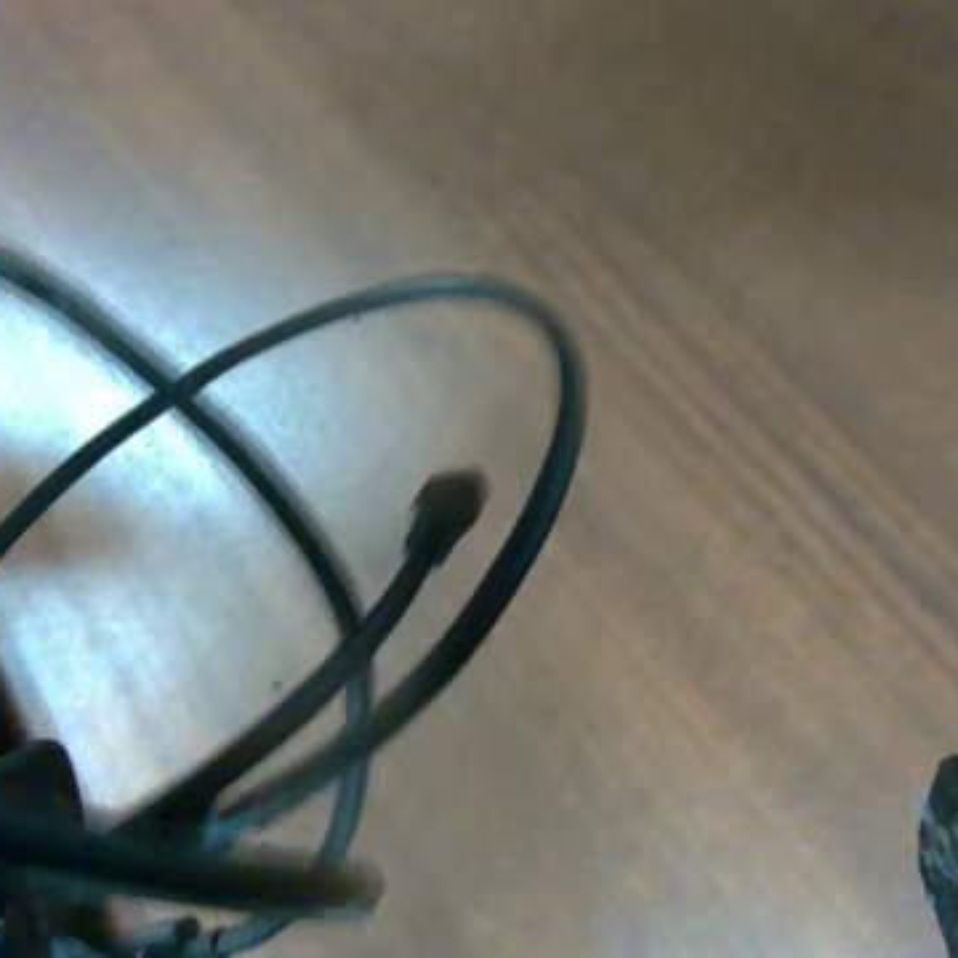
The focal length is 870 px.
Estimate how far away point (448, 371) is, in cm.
35.5
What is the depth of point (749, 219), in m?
0.319
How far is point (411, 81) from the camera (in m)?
0.395
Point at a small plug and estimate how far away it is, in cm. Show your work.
Location: (453, 490)
Opposite edges: (431, 556), (459, 472)
Size in the image = √((459 - 431)² + (556 - 472)²) = 89 px
True size ≈ 3.5 cm
Depth = focal length × true size / size in the image = 870 × 3.5 / 89 = 34.2 cm
